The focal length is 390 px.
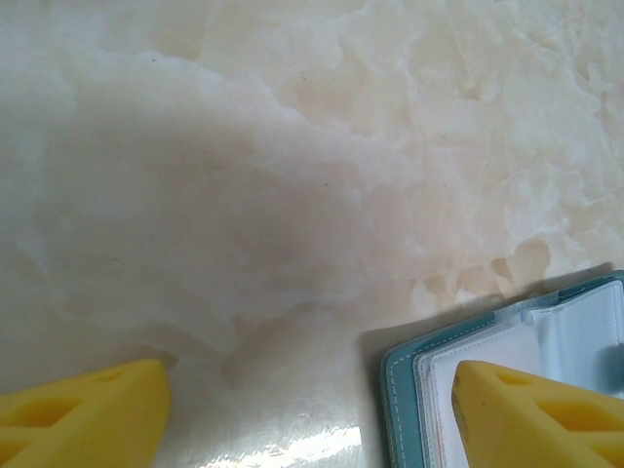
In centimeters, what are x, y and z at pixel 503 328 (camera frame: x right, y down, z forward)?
(7.3, 3.3, 14.0)

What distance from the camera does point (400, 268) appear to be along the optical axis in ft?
0.428

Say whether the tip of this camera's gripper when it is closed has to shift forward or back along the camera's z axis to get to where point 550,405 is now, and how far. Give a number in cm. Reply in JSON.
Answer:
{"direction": "back", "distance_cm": 2.3}

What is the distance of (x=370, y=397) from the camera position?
12.3 cm

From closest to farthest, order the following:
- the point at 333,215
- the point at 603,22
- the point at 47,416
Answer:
the point at 47,416 < the point at 333,215 < the point at 603,22

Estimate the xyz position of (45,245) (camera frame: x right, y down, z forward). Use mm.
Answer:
(-58, 2, 84)

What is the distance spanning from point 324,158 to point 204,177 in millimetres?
38

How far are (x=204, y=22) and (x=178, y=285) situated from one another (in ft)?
0.231

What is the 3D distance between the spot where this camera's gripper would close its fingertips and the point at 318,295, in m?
0.028

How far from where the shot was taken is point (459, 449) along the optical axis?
0.413ft

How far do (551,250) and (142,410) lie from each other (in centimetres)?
17.3

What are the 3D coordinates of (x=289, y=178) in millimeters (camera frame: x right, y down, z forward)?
(-5, -17, 112)

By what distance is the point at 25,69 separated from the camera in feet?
0.275

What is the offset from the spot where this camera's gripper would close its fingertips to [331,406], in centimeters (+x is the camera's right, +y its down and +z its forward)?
(0.7, 1.7, 2.3)

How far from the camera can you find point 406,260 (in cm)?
13.2

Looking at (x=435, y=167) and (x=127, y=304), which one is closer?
(x=127, y=304)

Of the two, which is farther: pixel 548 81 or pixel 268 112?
pixel 548 81

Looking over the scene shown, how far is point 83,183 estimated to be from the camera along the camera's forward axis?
0.088 metres

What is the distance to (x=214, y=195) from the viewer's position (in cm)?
10.2

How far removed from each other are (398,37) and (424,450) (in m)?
0.138

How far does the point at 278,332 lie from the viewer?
109mm

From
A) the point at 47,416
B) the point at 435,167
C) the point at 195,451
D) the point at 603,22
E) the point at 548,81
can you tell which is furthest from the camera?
the point at 603,22

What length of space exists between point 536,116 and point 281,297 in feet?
0.473

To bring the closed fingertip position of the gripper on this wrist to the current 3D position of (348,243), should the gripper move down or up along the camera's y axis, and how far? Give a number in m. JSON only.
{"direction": "up", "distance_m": 0.032}

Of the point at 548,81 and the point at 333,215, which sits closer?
the point at 333,215

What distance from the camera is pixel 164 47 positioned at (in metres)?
0.097

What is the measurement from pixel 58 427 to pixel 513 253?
0.530 ft
